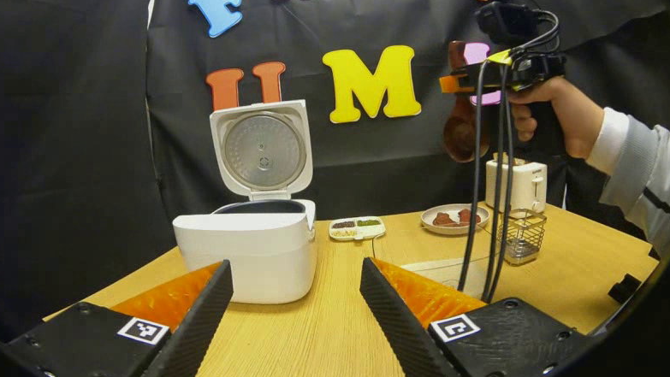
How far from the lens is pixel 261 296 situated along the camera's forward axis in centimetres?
40.8

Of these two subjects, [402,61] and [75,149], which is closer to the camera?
[75,149]

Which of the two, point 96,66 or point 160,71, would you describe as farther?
point 160,71

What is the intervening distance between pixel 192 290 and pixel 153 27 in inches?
49.77

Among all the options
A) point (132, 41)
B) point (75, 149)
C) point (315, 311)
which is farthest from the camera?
point (132, 41)

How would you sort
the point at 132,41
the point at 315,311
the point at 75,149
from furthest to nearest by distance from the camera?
the point at 132,41 → the point at 75,149 → the point at 315,311

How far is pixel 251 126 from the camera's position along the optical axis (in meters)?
0.572

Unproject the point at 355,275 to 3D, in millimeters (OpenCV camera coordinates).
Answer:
(44, 202, 530)

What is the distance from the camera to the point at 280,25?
0.836 metres

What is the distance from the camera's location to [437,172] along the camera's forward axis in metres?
0.980

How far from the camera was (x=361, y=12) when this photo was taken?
2.679ft

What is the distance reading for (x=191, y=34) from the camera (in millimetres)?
828

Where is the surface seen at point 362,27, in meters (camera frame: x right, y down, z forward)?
(0.118, -0.656, 0.835)

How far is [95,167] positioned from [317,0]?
1.072 m

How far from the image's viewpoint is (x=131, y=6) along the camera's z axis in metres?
0.623

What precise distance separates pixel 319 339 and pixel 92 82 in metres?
1.026

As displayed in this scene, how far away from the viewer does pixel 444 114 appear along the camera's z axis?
36.30 inches

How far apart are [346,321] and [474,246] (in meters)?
0.361

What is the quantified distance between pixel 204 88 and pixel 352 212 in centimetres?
77.7

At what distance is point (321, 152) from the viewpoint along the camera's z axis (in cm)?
95.7

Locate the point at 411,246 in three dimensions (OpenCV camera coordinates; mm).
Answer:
(186, 165, 639)

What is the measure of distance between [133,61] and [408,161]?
1.154 meters

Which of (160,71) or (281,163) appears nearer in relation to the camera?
(281,163)
